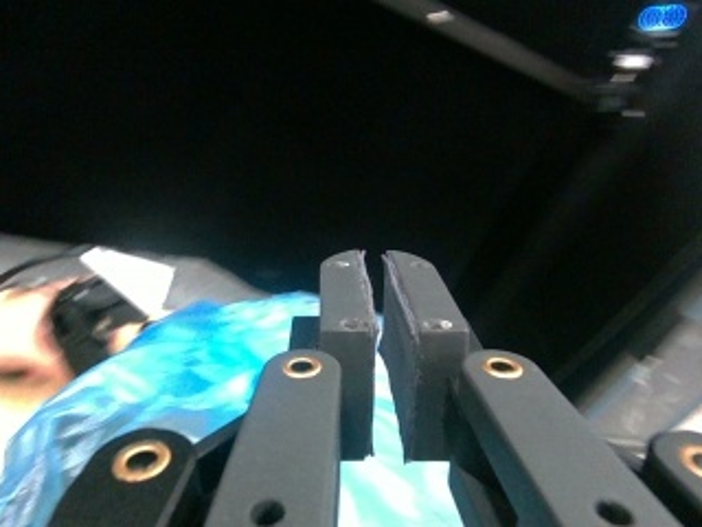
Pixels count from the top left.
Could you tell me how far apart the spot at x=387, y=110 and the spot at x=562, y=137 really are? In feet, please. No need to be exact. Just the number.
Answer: 2
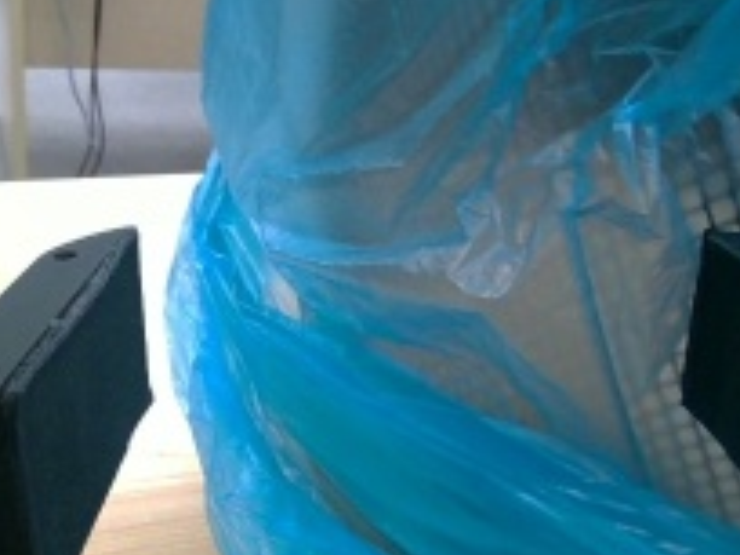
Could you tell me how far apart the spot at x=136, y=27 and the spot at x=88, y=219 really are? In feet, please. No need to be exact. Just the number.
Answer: 4
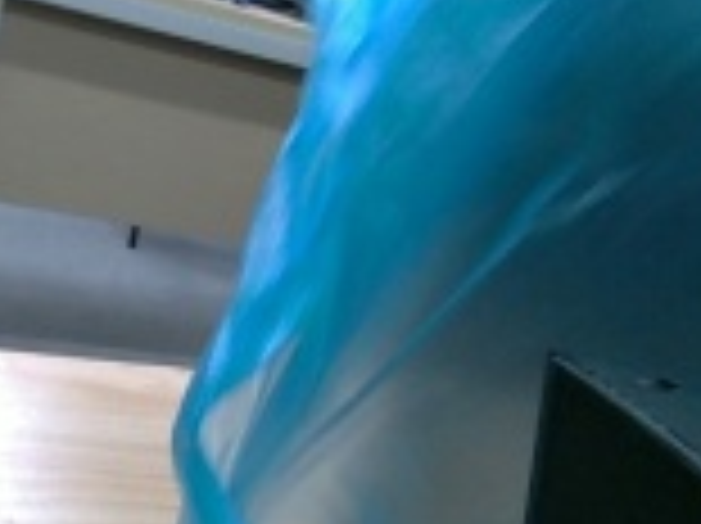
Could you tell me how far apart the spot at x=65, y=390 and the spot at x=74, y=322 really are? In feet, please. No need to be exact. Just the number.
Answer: 5
